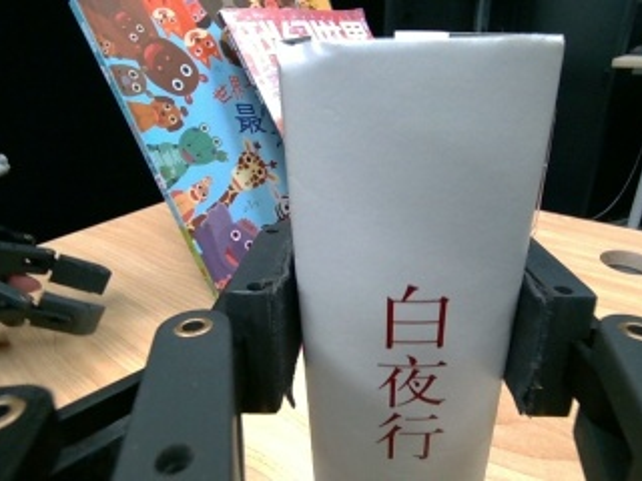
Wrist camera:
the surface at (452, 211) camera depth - 6.6 centimeters
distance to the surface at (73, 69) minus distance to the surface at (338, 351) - 95.8 centimeters
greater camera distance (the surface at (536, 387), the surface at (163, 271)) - The surface at (163, 271)
